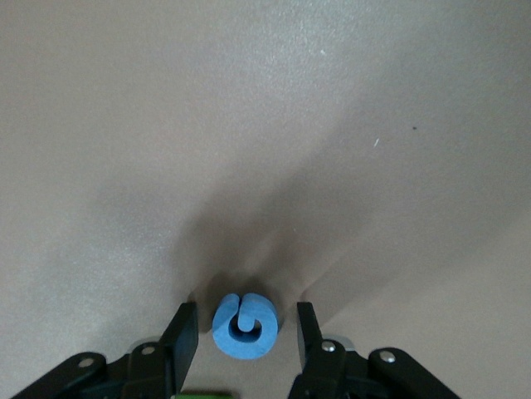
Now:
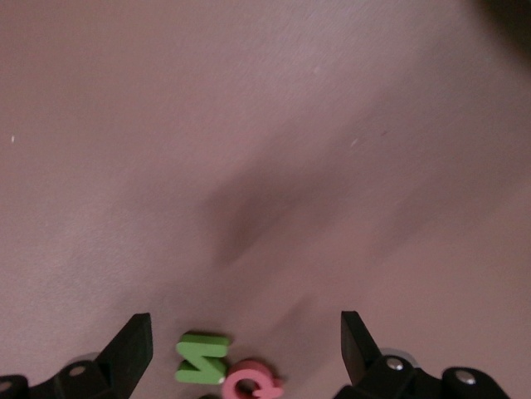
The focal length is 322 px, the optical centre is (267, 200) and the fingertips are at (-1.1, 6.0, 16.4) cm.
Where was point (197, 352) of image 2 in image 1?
out of view
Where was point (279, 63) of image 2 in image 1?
[274, 47]
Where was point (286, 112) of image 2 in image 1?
[288, 109]
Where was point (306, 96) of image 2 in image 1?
[312, 87]
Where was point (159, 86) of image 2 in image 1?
[123, 87]
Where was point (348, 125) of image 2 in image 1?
[368, 120]
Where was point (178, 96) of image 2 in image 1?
[149, 97]
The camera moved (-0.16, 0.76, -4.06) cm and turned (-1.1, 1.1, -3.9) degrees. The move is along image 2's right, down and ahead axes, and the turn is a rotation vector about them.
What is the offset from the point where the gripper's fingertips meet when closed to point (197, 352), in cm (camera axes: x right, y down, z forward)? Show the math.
Match in image 1: out of view, so can't triangulate
Depth ≈ 20.4 cm
Right of the camera = (x − centre x) × depth / focal length = (197 − 267) × 20.4 / 322 = -4.4 cm
Down from the camera = (y − centre y) × depth / focal length = (352 − 200) × 20.4 / 322 = 9.6 cm
From the fingertips = (right, down, depth) − fingertips = (-4.4, 9.6, 20.4) − (-1.1, 6.0, 16.4) = (-3.3, 3.6, 4.0) cm
Would closing now pinch that exact spot? no
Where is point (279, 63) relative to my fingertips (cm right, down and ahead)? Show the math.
Match in image 1: (274, 47)
Lens distortion: small
With the camera's turn undone = (274, 47) rotated by (1.1, -1.1, 3.9) degrees = (279, 40)
Parallax in y = 40 − 63 = -23 px
Pixels from centre = 40 − 200 = -160 px
Depth = (focal length × move down − pixels from centre × move ahead) / parallax = (322 × 0.76 − (-160) × (-4.06)) / (-23) = (244.72 − 649.6) / (-23) = -404.88 / (-23) = 17.6 cm
Right of the camera = (x − centre x) × depth / focal length = (279 − 267) × 17.6 / 322 = 0.7 cm
Down from the camera = (y − centre y) × depth / focal length = (63 − 200) × 17.6 / 322 = -7.5 cm
From the fingertips = (right, down, depth) − fingertips = (0.7, -7.5, 17.6) − (-1.1, 6.0, 16.4) = (1.8, -13.5, 1.2) cm
Would closing now pinch that exact spot? no
